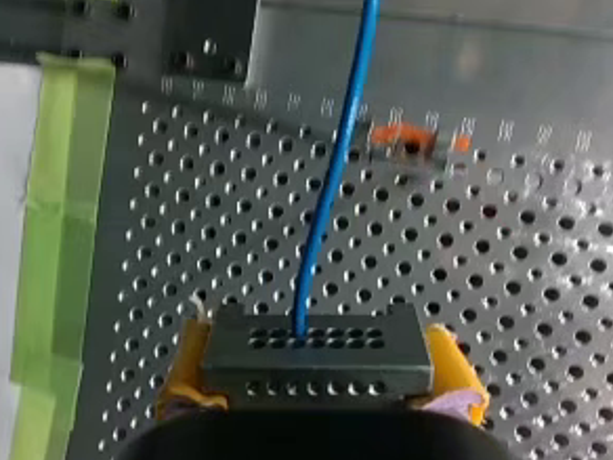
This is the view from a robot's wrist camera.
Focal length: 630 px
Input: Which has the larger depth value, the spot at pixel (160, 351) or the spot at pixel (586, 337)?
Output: spot at pixel (160, 351)
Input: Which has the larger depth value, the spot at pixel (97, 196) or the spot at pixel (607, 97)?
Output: spot at pixel (97, 196)
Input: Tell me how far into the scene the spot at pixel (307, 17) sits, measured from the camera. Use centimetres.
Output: 36.8
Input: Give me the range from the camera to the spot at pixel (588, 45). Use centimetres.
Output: 33.7
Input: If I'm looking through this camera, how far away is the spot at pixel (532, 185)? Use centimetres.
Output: 34.8
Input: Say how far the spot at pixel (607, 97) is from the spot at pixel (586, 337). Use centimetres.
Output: 12.9
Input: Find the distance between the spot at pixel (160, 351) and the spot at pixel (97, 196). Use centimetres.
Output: 10.6
